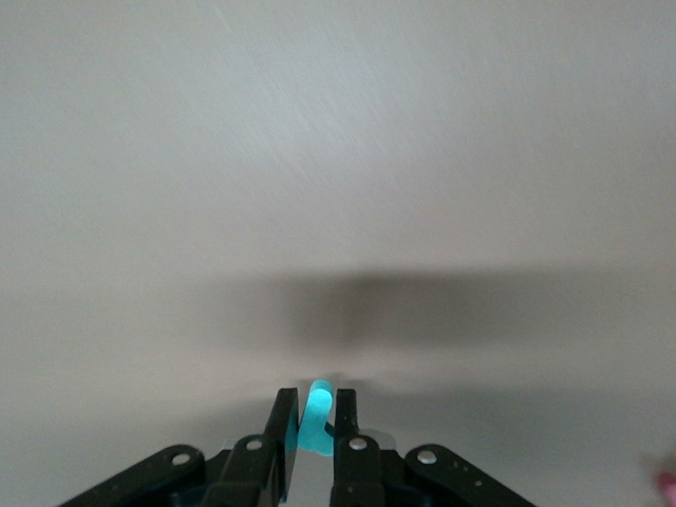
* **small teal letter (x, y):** (x=317, y=420)
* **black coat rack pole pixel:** not in frame
